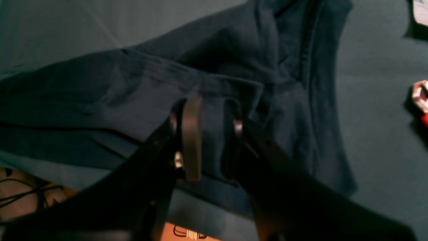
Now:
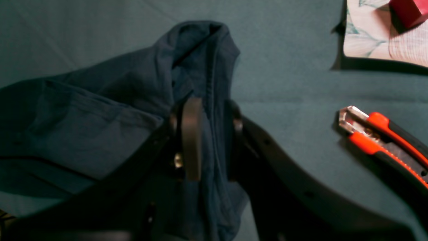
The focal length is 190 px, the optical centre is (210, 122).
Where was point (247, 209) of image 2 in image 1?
hidden
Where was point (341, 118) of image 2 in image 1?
[415, 95]
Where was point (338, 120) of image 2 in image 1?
[412, 97]
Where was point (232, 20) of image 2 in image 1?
out of view
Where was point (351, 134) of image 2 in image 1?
[424, 114]
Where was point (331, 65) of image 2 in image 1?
[404, 32]
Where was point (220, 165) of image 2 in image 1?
hidden
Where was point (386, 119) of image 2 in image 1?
out of view
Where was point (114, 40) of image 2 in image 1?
[156, 17]
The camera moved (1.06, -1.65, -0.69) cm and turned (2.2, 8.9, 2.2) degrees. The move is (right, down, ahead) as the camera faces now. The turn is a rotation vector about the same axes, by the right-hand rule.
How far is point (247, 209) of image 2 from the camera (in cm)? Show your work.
In image 1: hidden, so can't triangulate
Depth ≈ 17.6 cm
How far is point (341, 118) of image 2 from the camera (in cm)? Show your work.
In image 1: (415, 95)
Lens distortion: small
Without the rotation = (415, 95) rotated by (-2.2, -8.9, -2.2) degrees = (358, 99)
Disparity in y = 99 - 118 = -19 px
Pixels from centre = 99 - 122 = -23 px
Depth = (focal length * move down - pixels from centre * move ahead) / disparity = (190 * (-1.65) - (-23) * (-0.69)) / (-19) = (-313.5 - 15.87) / (-19) = -329.37 / (-19) = 17.3 cm
